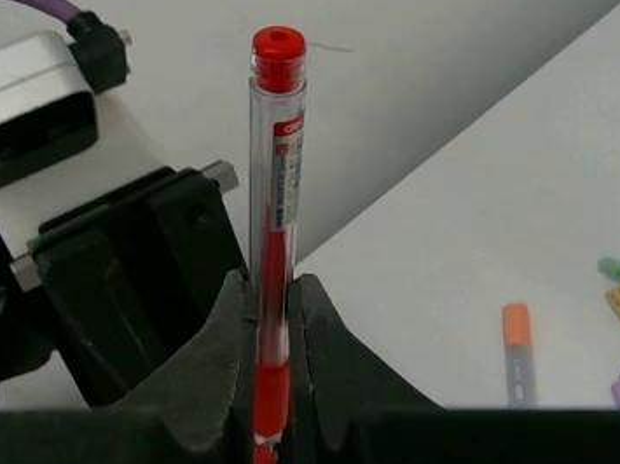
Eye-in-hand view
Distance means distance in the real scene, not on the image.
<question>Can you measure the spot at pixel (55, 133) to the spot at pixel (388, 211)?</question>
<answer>The vector from the spot at pixel (55, 133) to the spot at pixel (388, 211) has a length of 25.7 inches.</answer>
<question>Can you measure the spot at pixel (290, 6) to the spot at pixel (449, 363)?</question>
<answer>The vector from the spot at pixel (290, 6) to the spot at pixel (449, 363) has a length of 16.7 inches.</answer>
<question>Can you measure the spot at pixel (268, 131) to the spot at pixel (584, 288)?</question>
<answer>The vector from the spot at pixel (268, 131) to the spot at pixel (584, 288) has a length of 23.2 inches.</answer>
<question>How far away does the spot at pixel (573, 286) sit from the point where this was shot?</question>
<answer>The depth of the spot at pixel (573, 286) is 25.4 inches.</answer>
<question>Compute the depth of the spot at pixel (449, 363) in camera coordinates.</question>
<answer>The estimated depth of the spot at pixel (449, 363) from the camera is 26.3 inches.</answer>
